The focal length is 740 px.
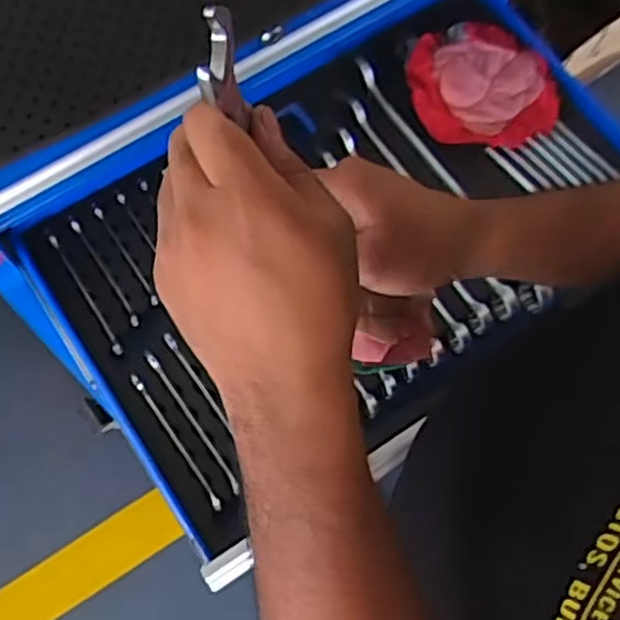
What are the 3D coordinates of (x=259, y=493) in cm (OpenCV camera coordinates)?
(-2.2, 8.0, 31.5)

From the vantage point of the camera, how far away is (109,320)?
71.0cm

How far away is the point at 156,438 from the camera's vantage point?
666 millimetres

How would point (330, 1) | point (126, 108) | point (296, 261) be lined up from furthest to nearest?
point (330, 1) → point (126, 108) → point (296, 261)

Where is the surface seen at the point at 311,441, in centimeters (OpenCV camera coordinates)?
(0.0, 5.6, 30.9)

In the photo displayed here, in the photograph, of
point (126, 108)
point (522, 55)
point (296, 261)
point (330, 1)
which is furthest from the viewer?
point (522, 55)

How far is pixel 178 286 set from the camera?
30.7cm

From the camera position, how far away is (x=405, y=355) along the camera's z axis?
0.469m

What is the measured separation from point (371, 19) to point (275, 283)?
58.7cm

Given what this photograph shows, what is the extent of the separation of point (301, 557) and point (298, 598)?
0.062 feet

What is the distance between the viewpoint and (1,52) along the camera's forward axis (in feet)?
2.027

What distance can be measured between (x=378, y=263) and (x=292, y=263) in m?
0.130

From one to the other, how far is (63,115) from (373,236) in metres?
0.323

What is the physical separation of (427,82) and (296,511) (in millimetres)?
625

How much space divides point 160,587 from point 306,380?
1.235 m

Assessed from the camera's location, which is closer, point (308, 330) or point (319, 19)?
point (308, 330)

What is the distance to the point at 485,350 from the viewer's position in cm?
73.0

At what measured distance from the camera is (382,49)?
86.2cm

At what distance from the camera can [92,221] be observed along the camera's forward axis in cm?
74.0

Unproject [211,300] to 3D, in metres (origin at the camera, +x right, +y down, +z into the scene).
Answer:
(-0.041, -0.004, 0.301)

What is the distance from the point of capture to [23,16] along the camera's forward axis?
63.1 cm

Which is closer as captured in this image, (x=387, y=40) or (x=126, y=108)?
(x=126, y=108)

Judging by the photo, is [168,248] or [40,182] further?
[40,182]
